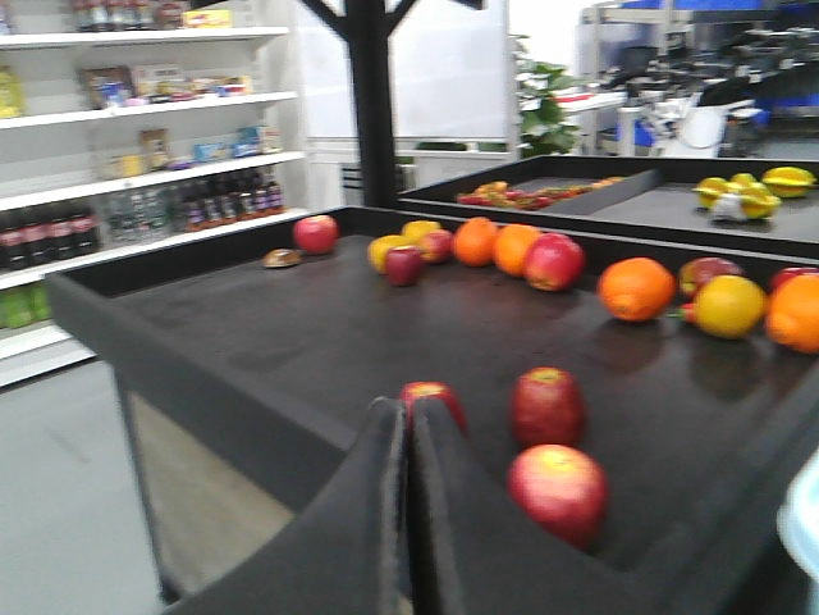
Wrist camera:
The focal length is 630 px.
With pixel columns counted from the left edge, is the centre column minus the orange at pixel (635,287)'s column positive or negative?
A. negative
B. positive
A. negative

To touch the orange at pixel (635,287), would the camera have to travel farther than the dark red apple is from it?
A. yes
B. no
B. no

If depth is the z coordinate along the optical axis, pointing away from the lens, is the depth of the orange at pixel (635,287) lower than that of the dark red apple?
A. yes
B. no
A. yes

From the camera's view, the space between the orange at pixel (635,287) and the dark red apple lies on which side of the orange at pixel (635,287), right or left?
A. left
B. right
A. left

